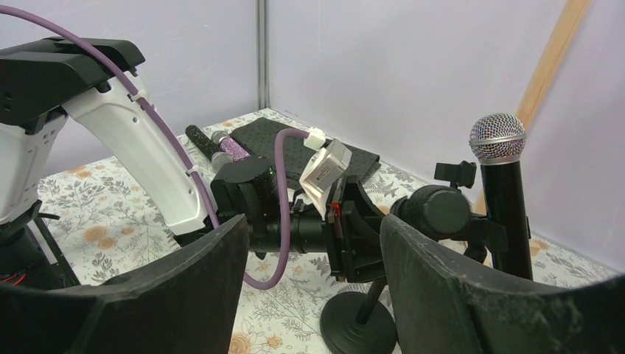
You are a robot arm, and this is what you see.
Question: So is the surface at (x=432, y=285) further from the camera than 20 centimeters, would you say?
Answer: No

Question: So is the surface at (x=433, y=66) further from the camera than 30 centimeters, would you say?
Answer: Yes

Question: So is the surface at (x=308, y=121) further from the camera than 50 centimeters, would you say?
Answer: Yes

